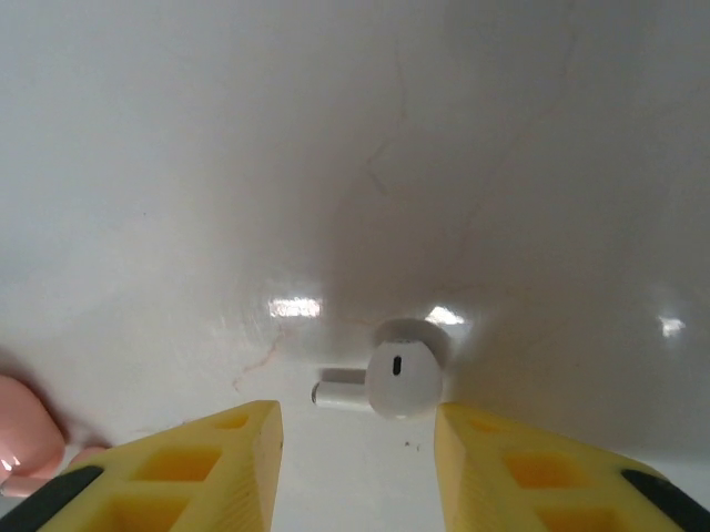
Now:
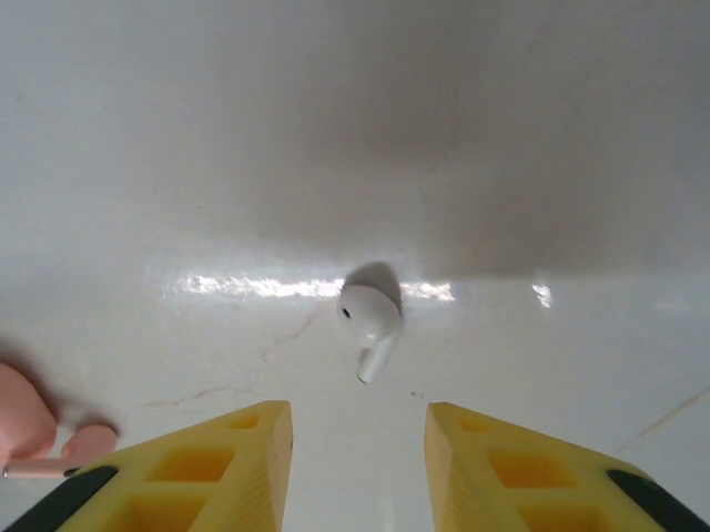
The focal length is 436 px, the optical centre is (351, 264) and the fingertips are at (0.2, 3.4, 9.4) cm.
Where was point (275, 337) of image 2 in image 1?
[244, 364]
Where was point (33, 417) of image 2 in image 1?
[38, 433]
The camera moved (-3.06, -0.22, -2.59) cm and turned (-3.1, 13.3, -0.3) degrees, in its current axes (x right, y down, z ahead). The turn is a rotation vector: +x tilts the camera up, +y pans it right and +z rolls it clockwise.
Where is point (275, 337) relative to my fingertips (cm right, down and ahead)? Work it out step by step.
Match in image 1: (244, 364)
Lens distortion: small
Without the rotation = (244, 364) rotated by (3.1, -13.3, 0.3) degrees = (129, 346)
Shift in x = 129 − 275 = -146 px
Pixels from centre = 129 − 351 = -222 px
Depth = (focal length × move right − pixels from centre × move ahead) ÷ shift = (436 × (-3.06) − (-222) × (-2.59)) ÷ (-146) = (-1334.16 − 574.98) ÷ (-146) = -1909.14 ÷ (-146) = 13.1 cm
Right of the camera = (x − centre x) × depth ÷ focal length = (275 − 351) × 13.1 ÷ 436 = -2.3 cm
Down from the camera = (y − centre y) × depth ÷ focal length = (337 − 264) × 13.1 ÷ 436 = 2.2 cm
Offset = (right, down, depth) − fingertips = (-2.3, 2.2, 13.1) − (0.2, 3.4, 9.4) = (-2.5, -1.2, 3.7) cm
Would closing now pinch that exact spot? no
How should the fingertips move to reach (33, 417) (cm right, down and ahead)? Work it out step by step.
Match in image 1: (38, 433)
Lens distortion: small
Without the rotation = (38, 433) rotated by (3.1, -13.3, 0.3) degrees = (-141, 440)
Shift in x = -141 − 33 = -174 px
Pixels from centre = -141 − 351 = -492 px
Depth = (focal length × move right − pixels from centre × move ahead) ÷ shift = (436 × (-3.06) − (-492) × (-2.59)) ÷ (-174) = (-1334.16 − 1274.28) ÷ (-174) = -2608.44 ÷ (-174) = 15.0 cm
Right of the camera ≈ -11.1 cm
Down from the camera ≈ 5.3 cm
Offset = (right, down, depth) − fingertips = (-11.1, 5.3, 15.0) − (0.2, 3.4, 9.4) = (-11.3, 1.9, 5.6) cm
Would closing now pinch that exact spot? no
